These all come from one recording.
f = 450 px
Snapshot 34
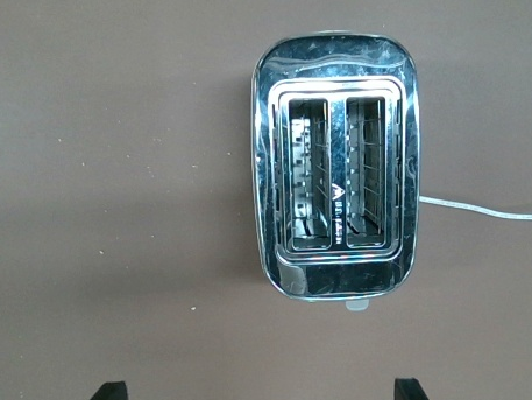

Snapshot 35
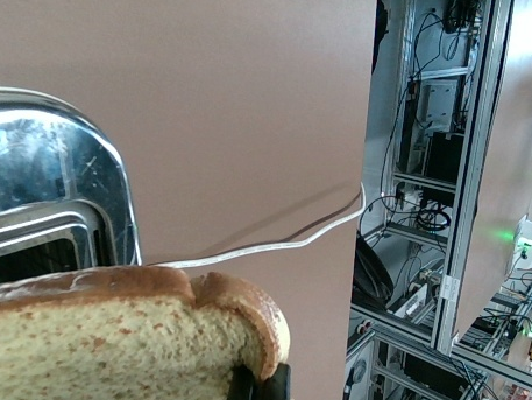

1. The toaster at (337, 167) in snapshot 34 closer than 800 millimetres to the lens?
yep
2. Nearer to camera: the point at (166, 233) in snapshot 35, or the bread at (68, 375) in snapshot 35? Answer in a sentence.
Of the bread at (68, 375) in snapshot 35 and the point at (166, 233) in snapshot 35, the one nearer the lens is the bread at (68, 375) in snapshot 35.
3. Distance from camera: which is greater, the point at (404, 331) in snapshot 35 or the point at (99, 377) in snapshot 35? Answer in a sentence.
Of the point at (404, 331) in snapshot 35 and the point at (99, 377) in snapshot 35, the camera is farther from the point at (404, 331) in snapshot 35.
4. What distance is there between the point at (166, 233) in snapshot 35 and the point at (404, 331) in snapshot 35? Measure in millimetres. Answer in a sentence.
Between the point at (166, 233) in snapshot 35 and the point at (404, 331) in snapshot 35, the distance is 1291 millimetres.
